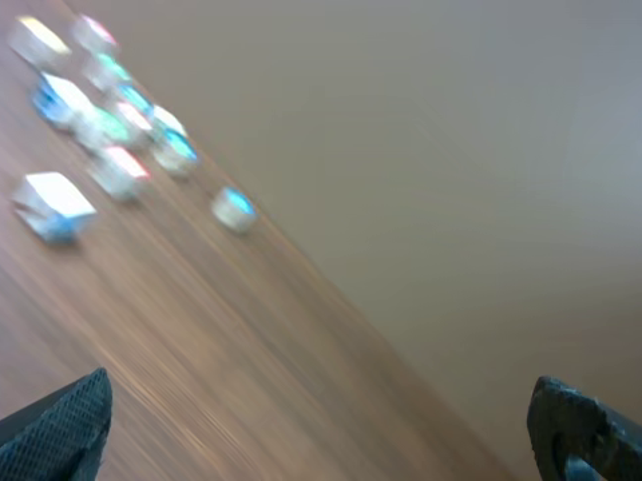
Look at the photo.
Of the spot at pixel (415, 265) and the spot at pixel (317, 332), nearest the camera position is the spot at pixel (317, 332).
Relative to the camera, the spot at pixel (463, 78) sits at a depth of 54.8 centimetres.
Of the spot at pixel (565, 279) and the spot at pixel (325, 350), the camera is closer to the spot at pixel (325, 350).
